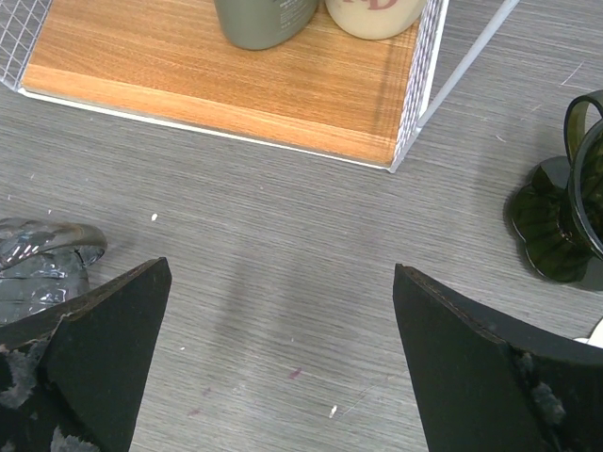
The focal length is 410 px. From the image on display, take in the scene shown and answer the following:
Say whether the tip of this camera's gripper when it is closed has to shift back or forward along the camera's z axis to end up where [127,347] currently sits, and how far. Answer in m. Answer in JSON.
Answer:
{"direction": "back", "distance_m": 0.038}

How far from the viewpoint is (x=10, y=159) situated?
30.7 centimetres

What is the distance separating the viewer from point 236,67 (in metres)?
0.31

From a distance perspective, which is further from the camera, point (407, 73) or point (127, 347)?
point (407, 73)

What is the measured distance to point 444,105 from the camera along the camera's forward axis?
1.046 ft

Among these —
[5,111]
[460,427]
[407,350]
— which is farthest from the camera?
[5,111]

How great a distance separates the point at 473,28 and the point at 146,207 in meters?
0.29

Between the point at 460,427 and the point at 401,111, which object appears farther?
the point at 401,111

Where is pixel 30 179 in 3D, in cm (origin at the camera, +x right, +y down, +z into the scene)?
(-20.9, -3.6, 30.4)

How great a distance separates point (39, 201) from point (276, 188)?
181 mm

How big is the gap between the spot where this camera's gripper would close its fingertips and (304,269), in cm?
14.5

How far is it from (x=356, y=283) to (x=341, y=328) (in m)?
0.03

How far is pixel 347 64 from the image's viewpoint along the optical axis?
12.24 inches

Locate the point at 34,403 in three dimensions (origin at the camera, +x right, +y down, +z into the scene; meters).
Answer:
(-0.048, 0.032, 0.070)

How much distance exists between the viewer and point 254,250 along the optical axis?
0.29 m

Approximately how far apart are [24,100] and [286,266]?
0.25m

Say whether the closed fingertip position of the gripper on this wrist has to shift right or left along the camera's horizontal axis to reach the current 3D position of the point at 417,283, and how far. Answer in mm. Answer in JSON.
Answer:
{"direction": "right", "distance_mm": 44}

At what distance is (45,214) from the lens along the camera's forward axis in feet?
0.98

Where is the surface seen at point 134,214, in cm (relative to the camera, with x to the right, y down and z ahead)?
(-12.5, -0.9, 29.9)

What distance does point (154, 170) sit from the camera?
30.6cm

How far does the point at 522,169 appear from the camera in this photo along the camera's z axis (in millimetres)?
309

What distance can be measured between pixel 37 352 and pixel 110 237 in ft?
0.80

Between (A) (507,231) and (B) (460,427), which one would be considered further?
(A) (507,231)

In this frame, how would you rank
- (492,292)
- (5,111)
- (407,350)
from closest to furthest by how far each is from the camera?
(407,350) → (492,292) → (5,111)

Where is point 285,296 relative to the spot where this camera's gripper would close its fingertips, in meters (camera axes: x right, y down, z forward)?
(-0.002, 0.032, 0.140)

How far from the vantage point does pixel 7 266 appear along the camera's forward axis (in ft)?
0.69

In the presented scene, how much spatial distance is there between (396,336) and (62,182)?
0.894ft
